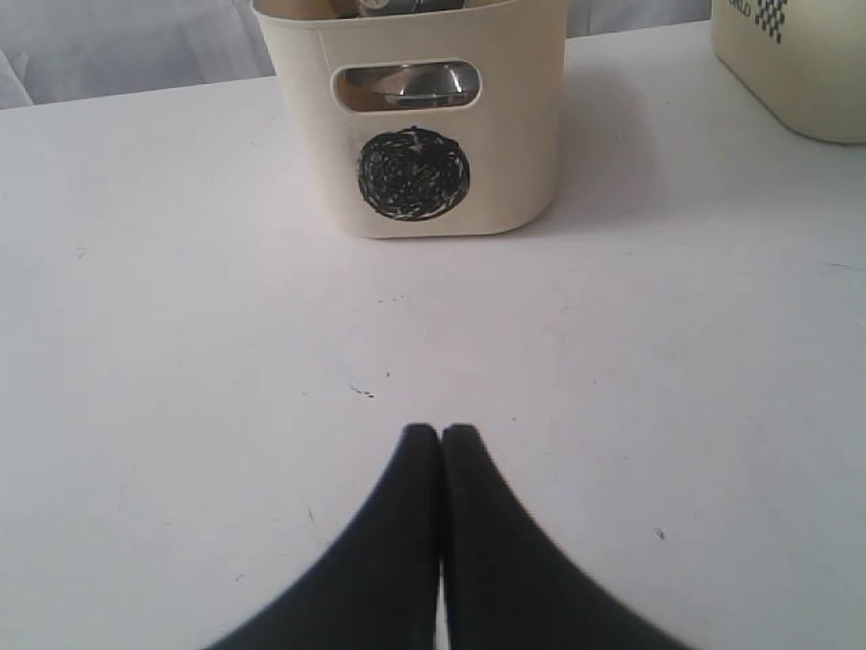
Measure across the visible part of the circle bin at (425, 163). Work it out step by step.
Real size ≈ 15.5 cm
Edges: (294, 119), (559, 119)
Apparent size = 559 - 294 = 265 px
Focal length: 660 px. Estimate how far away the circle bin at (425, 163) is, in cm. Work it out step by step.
Distance = focal length · real size / apparent size = 660 · 15.5 / 265 = 38.6 cm
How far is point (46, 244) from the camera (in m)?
0.480
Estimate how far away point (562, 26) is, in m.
0.358
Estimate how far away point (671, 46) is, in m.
0.634
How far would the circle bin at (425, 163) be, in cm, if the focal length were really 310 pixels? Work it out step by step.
Distance = focal length · real size / apparent size = 310 · 15.5 / 265 = 18.1 cm
